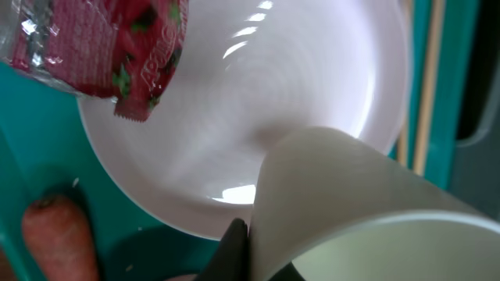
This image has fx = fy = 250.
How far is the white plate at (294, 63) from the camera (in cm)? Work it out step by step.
Actual size ≈ 19.4 cm
Opposite edges: (106, 169), (401, 19)
Apparent size = √((401 − 106)² + (169 − 19)²) = 331 px
Distance from the camera = focal length × actual size ÷ apparent size = 250 × 19.4 ÷ 331 = 14.7 cm
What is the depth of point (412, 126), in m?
0.190
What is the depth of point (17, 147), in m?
0.144
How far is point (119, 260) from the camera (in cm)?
17.8
